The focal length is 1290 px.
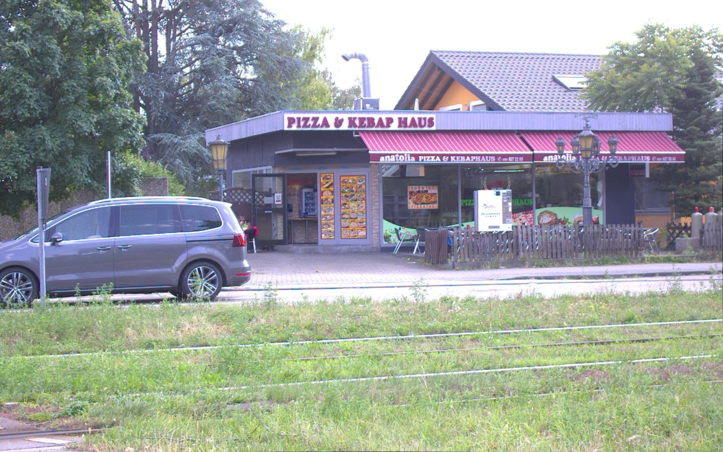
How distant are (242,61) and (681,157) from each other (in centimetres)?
2850

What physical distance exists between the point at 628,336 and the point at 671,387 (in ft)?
14.0

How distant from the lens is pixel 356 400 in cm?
944

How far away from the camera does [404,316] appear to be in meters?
15.8

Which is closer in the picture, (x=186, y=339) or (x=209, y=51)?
(x=186, y=339)

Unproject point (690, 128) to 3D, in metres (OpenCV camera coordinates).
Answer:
(9.98, -2.78, 38.91)

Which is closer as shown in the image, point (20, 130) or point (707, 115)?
point (20, 130)

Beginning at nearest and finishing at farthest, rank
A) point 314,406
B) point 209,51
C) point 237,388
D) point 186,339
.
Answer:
point 314,406
point 237,388
point 186,339
point 209,51

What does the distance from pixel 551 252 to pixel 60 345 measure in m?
20.9

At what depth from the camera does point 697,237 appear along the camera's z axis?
34.9 m

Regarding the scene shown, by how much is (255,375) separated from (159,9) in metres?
56.0

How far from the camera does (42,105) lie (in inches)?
1177

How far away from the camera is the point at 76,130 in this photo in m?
30.5

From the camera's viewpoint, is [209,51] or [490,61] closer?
[490,61]

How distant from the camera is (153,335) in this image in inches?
557

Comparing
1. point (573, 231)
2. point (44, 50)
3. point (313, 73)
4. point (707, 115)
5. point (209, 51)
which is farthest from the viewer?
point (313, 73)

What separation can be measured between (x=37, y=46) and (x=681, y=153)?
18246mm

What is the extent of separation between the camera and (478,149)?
116ft

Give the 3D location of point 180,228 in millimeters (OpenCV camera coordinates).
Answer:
(-2860, 105, 20674)

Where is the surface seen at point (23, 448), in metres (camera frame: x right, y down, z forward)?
(-2.05, 1.38, 7.89)

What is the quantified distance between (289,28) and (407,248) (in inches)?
1235

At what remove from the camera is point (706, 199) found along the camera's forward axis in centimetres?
3749

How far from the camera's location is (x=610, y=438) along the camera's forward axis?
23.8 ft
